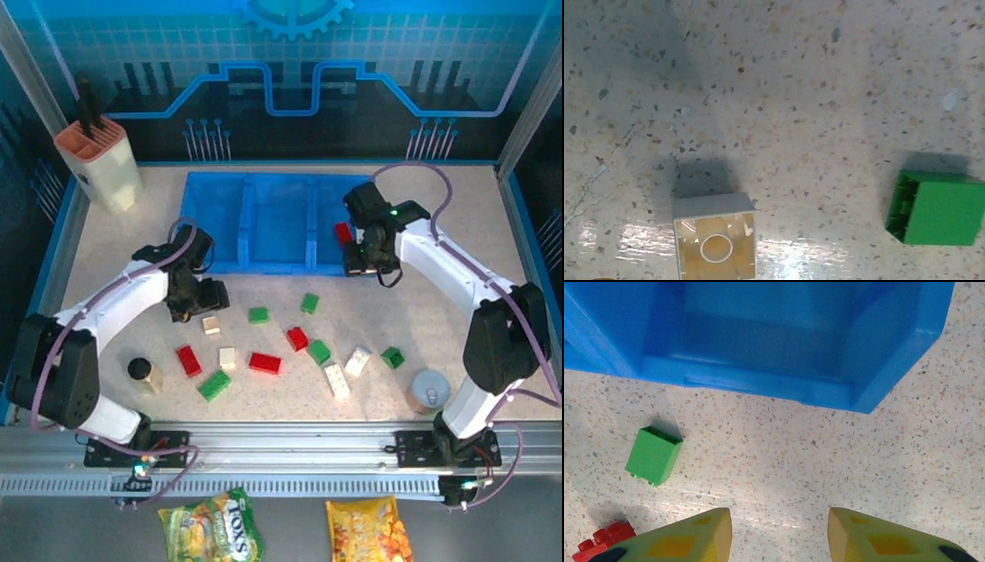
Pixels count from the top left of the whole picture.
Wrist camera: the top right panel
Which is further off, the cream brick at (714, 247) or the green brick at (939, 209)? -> The green brick
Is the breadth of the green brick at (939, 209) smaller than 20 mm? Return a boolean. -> False
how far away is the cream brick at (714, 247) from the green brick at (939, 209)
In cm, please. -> 10.3 cm
